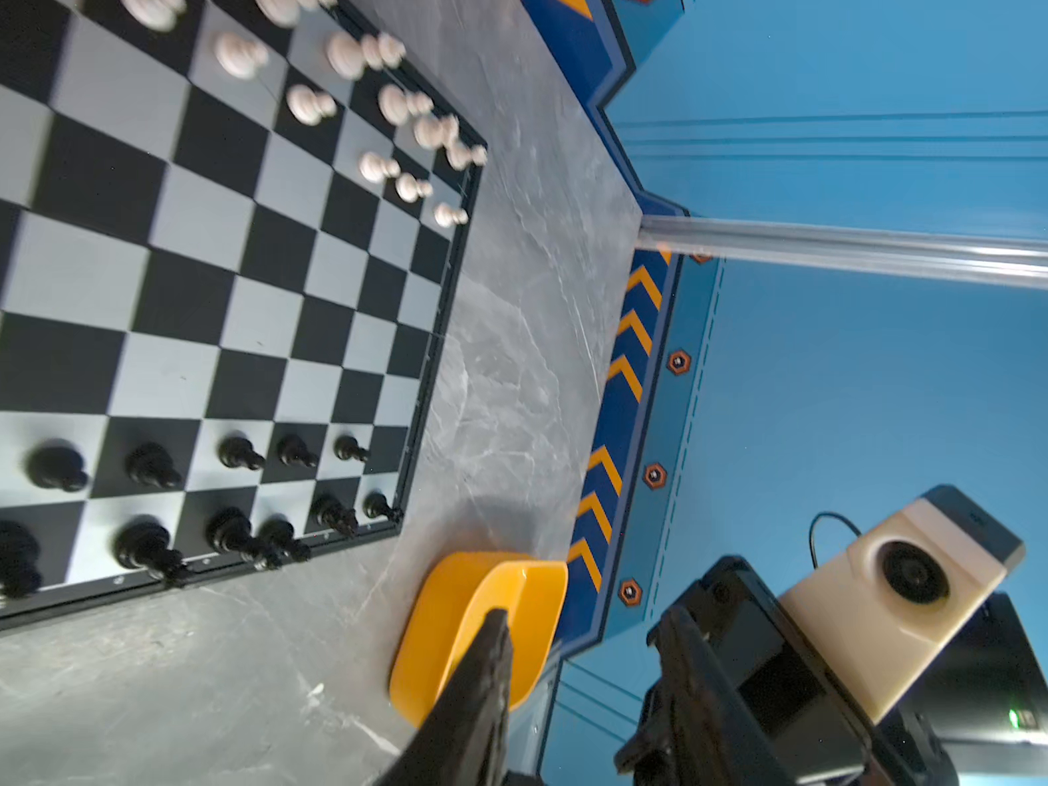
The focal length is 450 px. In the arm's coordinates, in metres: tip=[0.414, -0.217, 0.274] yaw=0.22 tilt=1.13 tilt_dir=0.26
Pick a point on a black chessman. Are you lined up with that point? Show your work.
Black chessman: at (141, 546)
Going straight down, the gripper lands at: (63, 401)
Error right in the image ≈ -0.001 m
Error up in the image ≈ -0.068 m
Image right, in the arm's axes = (cos(yaw), sin(yaw)) = (cos(0.22), sin(0.22)) = (0.976, 0.218)
Image up, in the arm's axes = (-sin(yaw), cos(yaw)) = (-0.218, 0.976)
Move = error right * image right + error up * image up = -0.001 * (0.976, 0.218) + (-0.068) * (-0.218, 0.976) = (0.014, -0.067) m
Goal = tip + move = (0.414, -0.217) + (0.014, -0.067) = (0.428, -0.284) m
Distance to move = sqrt(0.014^2 + (-0.067)^2) = 0.068 m
Lined up (within 0.02 m)? 0.068 >= 0.02, so no
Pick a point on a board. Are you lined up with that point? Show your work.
Board: at (208, 291)
Going straight down, the gripper lands at: (63, 401)
Error right in the image ≈ 0.062 m
Error up in the image ≈ 0.029 m
Image right, in the arm's axes = (cos(yaw), sin(yaw)) = (cos(0.22), sin(0.22)) = (0.976, 0.218)
Image up, in the arm's axes = (-sin(yaw), cos(yaw)) = (-0.218, 0.976)
Move = error right * image right + error up * image up = 0.062 * (0.976, 0.218) + 0.029 * (-0.218, 0.976) = (0.054, 0.042) m
Goal = tip + move = (0.414, -0.217) + (0.054, 0.042) = (0.468, -0.175) m
Distance to move = sqrt(0.054^2 + 0.042^2) = 0.068 m
Lined up (within 0.02 m)? 0.068 >= 0.02, so no
